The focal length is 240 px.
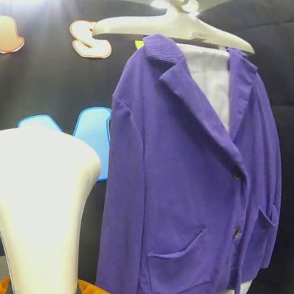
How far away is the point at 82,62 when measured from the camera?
0.87 metres

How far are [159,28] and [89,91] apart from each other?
0.55 meters

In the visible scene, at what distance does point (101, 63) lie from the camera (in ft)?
2.99

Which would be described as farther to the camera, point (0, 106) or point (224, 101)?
point (0, 106)

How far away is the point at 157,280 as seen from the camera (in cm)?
36.1

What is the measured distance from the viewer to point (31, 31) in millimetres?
763

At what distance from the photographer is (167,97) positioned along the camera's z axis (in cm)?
35.5

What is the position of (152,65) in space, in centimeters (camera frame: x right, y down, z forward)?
(1.9, -14.0, 35.4)

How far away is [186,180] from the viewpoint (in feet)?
1.22

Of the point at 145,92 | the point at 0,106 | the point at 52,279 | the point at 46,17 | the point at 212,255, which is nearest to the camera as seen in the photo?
the point at 52,279

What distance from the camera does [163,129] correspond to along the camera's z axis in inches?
13.85

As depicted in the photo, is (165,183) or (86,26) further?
(86,26)

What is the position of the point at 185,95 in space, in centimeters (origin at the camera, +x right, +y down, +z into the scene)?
(6.3, -8.7, 35.0)

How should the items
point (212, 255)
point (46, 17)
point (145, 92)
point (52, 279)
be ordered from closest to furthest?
point (52, 279), point (145, 92), point (212, 255), point (46, 17)

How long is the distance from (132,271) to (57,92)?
71.6cm

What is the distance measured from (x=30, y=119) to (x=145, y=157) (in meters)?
0.57

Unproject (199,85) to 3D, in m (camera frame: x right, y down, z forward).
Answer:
(0.100, -0.120, 0.402)

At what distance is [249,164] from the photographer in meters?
0.43

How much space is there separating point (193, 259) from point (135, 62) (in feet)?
1.26

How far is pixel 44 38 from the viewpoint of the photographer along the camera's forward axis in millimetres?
789

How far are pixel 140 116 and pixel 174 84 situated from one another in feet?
0.25

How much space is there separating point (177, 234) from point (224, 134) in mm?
195

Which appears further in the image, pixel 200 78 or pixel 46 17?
pixel 46 17
